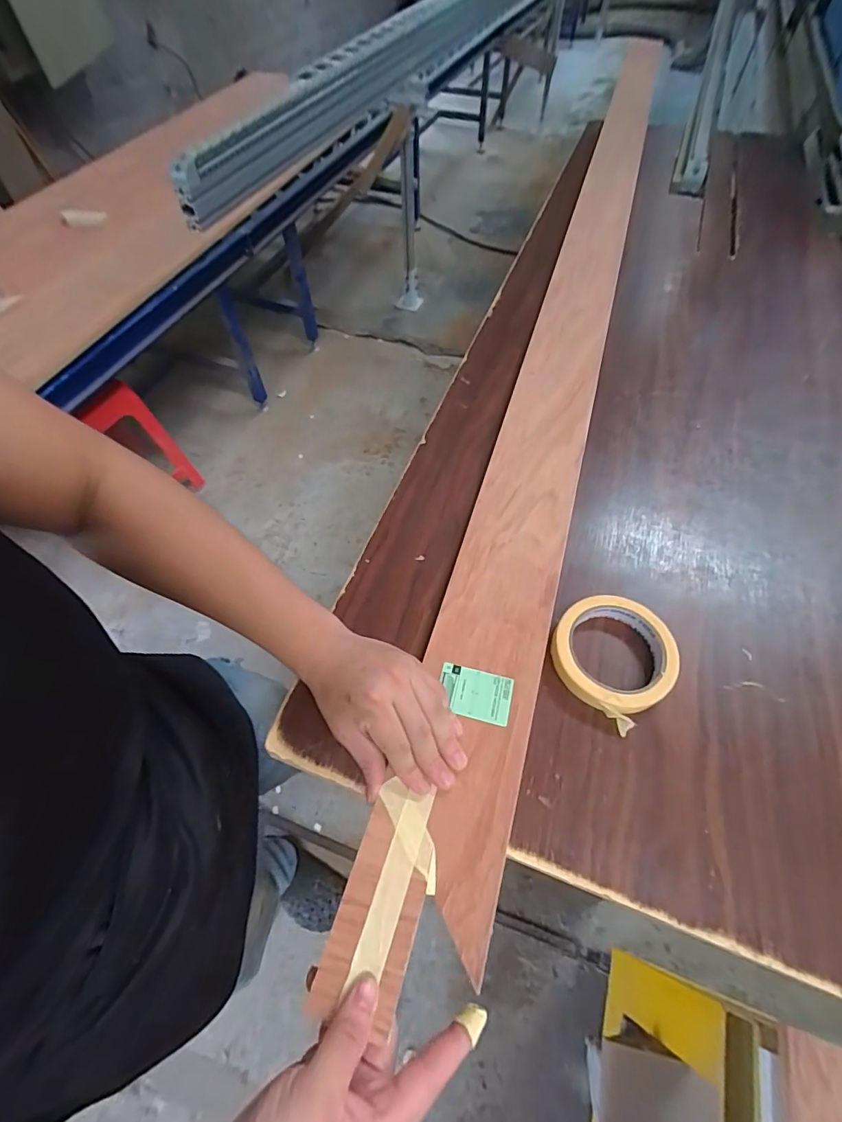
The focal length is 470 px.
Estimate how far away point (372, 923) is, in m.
0.308
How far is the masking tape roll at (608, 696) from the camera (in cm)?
40.2
